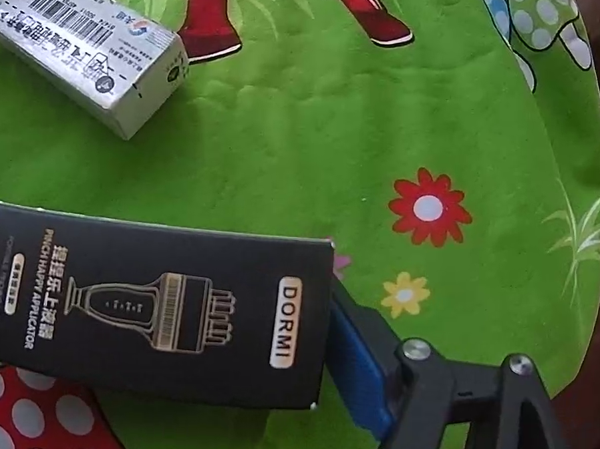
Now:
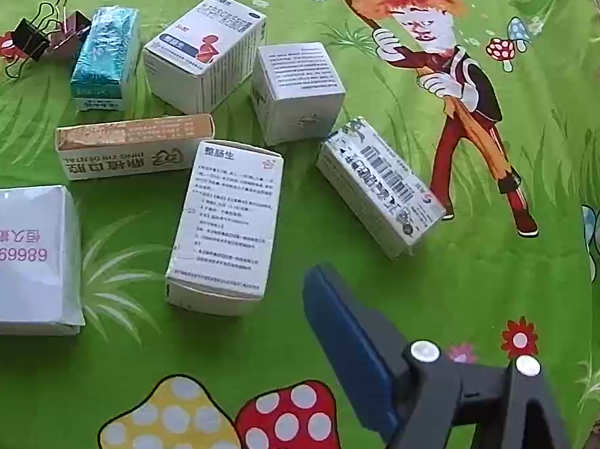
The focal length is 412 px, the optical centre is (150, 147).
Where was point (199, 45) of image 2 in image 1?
out of view
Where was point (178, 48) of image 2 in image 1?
out of view
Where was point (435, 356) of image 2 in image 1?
on the gripper
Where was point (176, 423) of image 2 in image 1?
out of view
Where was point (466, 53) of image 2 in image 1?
out of view
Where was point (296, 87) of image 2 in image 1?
out of view
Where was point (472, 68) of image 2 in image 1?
out of view
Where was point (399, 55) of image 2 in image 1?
out of view
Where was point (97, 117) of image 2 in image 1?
out of view
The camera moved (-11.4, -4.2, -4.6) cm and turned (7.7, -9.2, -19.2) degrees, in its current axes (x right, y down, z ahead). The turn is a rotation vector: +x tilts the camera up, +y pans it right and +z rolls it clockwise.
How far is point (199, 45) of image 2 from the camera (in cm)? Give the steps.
Match in image 1: out of view, so can't triangulate
Estimated depth ~ 22.0 cm
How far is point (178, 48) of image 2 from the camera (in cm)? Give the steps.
Match in image 1: out of view, so can't triangulate
Estimated depth ~ 22.1 cm
